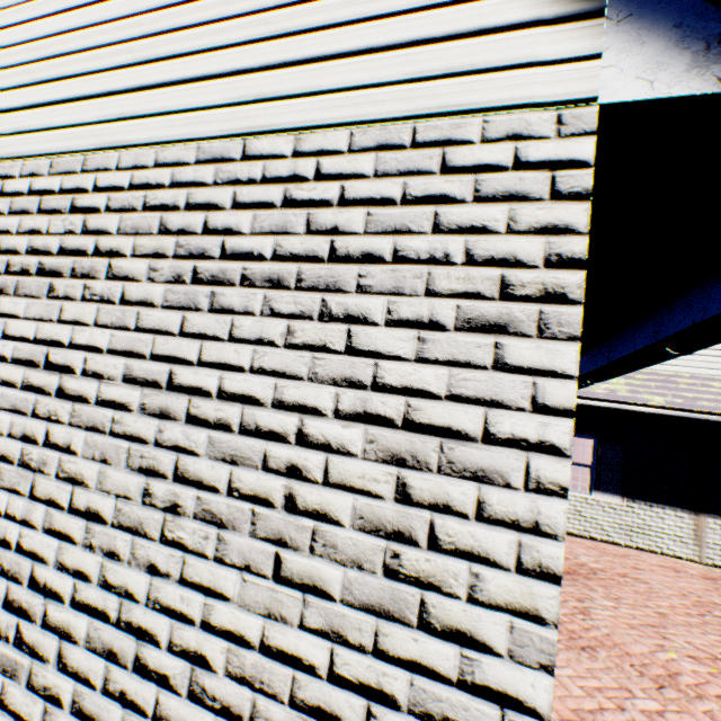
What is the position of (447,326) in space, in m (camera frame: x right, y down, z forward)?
(0.30, -0.12, 1.23)

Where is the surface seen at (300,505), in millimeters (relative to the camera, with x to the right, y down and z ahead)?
(-213, 511, 1273)

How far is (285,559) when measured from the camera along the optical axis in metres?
1.26

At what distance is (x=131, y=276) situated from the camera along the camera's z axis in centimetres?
170

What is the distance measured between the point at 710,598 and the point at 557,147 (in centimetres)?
911

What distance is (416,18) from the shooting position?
1477mm

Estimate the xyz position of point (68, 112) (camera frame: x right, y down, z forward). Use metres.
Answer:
(-1.67, -1.42, 2.06)

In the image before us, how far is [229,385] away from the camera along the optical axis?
56.7 inches

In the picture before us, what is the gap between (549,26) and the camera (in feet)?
4.28

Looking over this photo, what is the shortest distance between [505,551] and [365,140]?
5.10ft

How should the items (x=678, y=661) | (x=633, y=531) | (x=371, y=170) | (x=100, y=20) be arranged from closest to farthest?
1. (x=371, y=170)
2. (x=100, y=20)
3. (x=678, y=661)
4. (x=633, y=531)

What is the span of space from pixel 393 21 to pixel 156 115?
1239 millimetres

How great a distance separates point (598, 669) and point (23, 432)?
565 centimetres

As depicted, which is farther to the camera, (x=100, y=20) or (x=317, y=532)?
(x=100, y=20)

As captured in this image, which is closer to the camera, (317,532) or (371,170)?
(317,532)

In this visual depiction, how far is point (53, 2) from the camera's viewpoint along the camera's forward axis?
7.55 feet

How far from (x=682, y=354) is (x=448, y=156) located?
3.00 meters

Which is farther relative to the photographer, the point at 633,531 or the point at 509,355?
the point at 633,531

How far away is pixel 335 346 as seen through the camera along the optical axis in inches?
52.6

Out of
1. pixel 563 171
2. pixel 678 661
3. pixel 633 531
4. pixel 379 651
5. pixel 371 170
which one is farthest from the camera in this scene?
pixel 633 531

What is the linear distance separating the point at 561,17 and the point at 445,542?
1865mm

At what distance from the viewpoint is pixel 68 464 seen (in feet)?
5.31

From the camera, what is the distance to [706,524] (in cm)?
866
